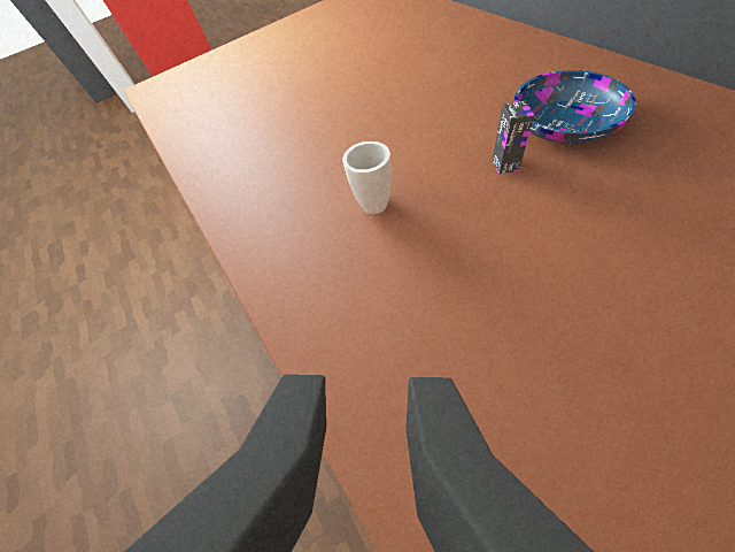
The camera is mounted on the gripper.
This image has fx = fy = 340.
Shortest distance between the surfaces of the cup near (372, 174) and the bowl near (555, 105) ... 0.199 metres
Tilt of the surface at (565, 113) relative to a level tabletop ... 0°
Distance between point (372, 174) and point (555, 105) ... 0.329 metres
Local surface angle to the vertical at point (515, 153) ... 0°
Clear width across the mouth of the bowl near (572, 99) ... 0.138 metres
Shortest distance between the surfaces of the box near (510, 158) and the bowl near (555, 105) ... 0.027 metres
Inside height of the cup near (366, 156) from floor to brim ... 0.074 metres
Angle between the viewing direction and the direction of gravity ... 34°
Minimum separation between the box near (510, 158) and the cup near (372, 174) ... 0.142 metres
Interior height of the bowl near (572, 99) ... 0.030 metres
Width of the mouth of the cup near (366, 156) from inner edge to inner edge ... 0.046 metres
